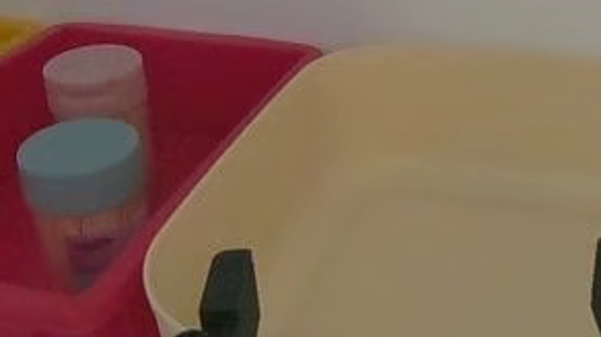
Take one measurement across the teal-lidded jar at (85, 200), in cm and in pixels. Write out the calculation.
Physical size: about 4.7 cm
Endpoints: (35, 218), (145, 179)
Size in pixels = sqrt((145 - 35)^2 + (218 - 179)^2) = 117 px
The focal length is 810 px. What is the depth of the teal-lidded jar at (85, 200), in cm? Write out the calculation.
Distance from the camera = focal length * physical size / size in pixels = 810 * 4.7 / 117 = 32.5 cm
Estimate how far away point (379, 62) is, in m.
0.45
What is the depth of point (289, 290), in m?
0.38
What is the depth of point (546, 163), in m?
0.45
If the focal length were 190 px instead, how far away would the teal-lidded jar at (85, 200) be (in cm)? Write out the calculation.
Distance from the camera = focal length * physical size / size in pixels = 190 * 4.7 / 117 = 7.6 cm
